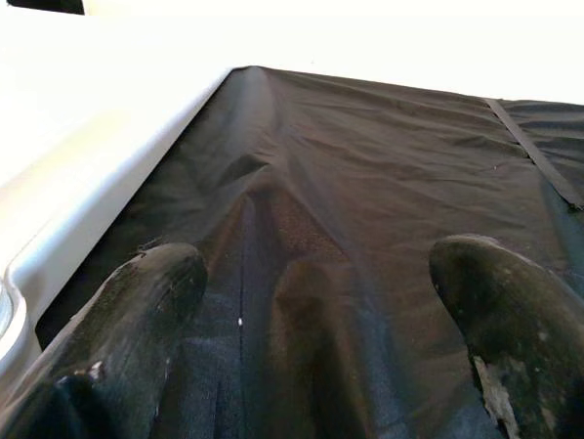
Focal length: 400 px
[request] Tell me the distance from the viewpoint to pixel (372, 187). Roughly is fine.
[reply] About 29 cm
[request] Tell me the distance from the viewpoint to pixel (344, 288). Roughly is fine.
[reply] About 20 cm
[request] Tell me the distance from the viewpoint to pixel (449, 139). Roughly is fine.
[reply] About 37 cm
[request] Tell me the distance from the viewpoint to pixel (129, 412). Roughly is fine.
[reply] About 6 cm
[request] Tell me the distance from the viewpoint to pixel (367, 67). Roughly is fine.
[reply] About 56 cm
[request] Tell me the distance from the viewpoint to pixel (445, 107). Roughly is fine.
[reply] About 43 cm
